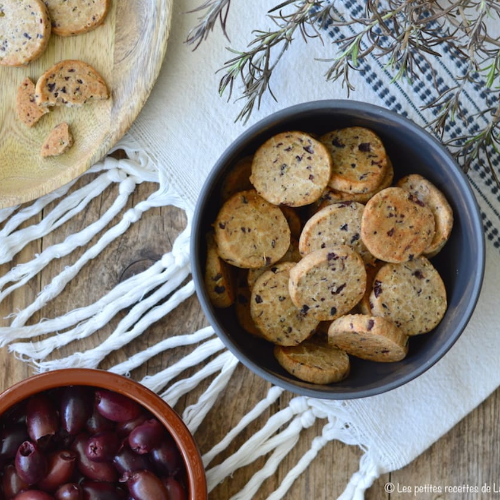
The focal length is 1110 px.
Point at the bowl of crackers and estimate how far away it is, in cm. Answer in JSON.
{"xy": [337, 248], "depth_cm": 52.7}
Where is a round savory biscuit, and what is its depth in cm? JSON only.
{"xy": [278, 309], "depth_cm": 54.0}
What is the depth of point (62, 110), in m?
0.596
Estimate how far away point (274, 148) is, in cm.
54.1
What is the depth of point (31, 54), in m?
0.587
